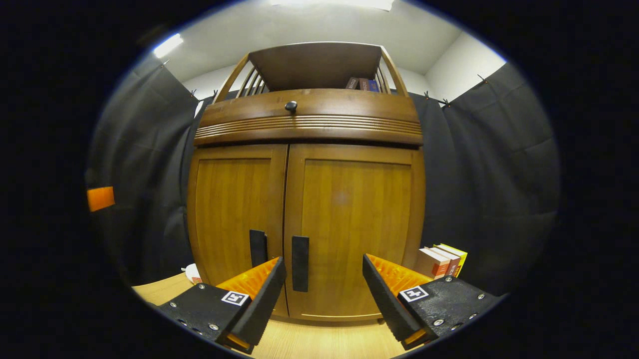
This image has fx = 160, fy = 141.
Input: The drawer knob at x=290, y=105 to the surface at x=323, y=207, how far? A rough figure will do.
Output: Approximately 10 inches.
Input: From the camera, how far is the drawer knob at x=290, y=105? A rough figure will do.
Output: About 12 inches from the camera.
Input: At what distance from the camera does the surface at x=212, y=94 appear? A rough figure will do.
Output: It's about 38 inches away.
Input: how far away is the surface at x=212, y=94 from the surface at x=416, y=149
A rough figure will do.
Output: Best guess: 63 inches.
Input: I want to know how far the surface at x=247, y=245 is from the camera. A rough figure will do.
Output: Looks like 12 inches.
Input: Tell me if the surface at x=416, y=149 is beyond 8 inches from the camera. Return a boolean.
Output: True
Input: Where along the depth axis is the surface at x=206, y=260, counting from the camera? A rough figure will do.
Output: Approximately 12 inches.
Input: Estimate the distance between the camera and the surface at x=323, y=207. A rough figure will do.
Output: Around 12 inches.
